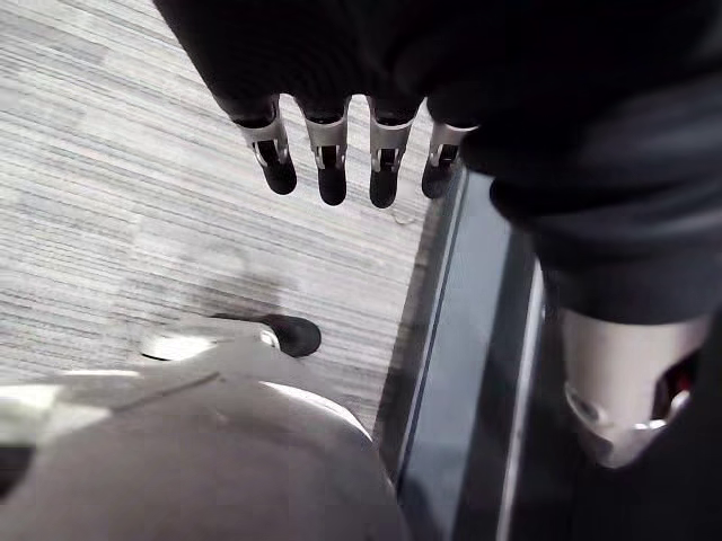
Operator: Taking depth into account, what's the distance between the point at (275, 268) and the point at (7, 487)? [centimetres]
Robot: About 51.9 cm
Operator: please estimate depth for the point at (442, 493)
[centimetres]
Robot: About 49.7 cm
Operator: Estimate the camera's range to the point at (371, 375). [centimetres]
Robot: About 62.8 cm
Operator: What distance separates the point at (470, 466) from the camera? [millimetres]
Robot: About 513 mm
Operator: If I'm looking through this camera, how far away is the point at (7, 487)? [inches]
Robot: About 3.3 in
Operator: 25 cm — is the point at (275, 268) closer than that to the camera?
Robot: No
